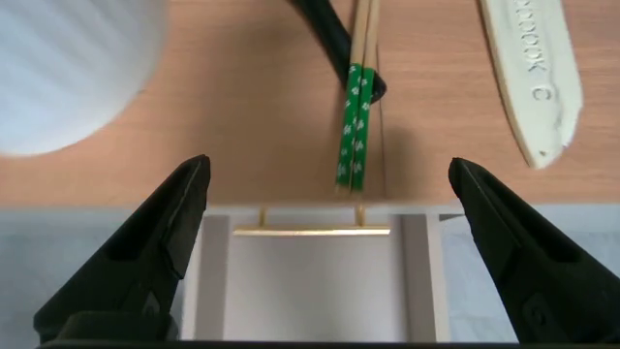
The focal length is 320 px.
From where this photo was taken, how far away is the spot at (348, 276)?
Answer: 21.5 inches
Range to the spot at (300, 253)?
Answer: 22.0 inches
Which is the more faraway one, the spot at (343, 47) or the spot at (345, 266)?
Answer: the spot at (345, 266)
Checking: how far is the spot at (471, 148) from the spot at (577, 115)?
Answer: 2.7 inches
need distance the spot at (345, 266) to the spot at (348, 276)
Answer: 0.7 inches
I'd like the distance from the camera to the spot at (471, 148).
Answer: 7.8 inches
